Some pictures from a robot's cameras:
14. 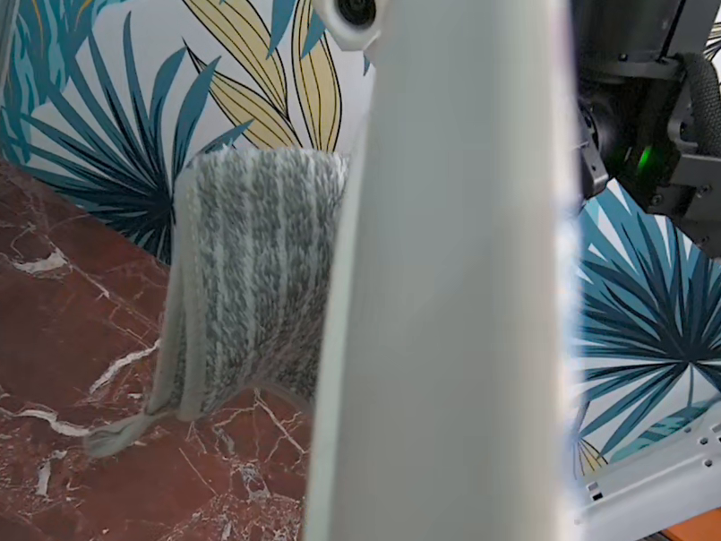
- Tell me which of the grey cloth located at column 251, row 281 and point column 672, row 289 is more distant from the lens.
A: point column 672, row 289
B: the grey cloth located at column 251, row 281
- A
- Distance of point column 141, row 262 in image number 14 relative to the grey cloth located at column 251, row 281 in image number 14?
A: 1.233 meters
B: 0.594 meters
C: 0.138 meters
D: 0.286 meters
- B
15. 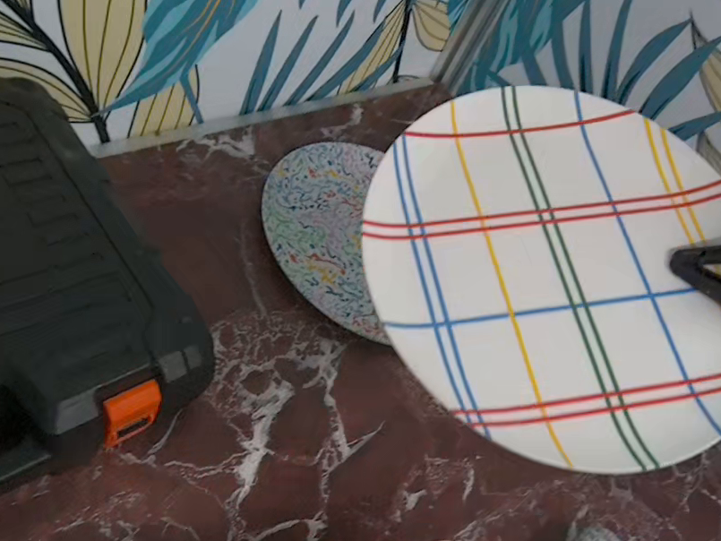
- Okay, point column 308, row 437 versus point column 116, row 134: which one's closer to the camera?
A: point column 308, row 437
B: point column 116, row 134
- A
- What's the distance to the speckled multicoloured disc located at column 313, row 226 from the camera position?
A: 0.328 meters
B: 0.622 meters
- B
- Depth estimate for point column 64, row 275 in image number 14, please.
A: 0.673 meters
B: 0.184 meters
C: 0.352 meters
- A
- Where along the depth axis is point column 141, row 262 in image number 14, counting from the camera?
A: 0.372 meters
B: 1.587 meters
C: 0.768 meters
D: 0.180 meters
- C
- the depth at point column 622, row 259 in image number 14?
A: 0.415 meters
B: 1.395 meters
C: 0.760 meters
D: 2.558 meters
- C
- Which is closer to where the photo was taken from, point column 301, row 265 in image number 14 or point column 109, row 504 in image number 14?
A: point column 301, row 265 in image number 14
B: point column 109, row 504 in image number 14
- A
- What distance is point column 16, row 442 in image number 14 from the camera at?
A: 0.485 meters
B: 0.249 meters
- A
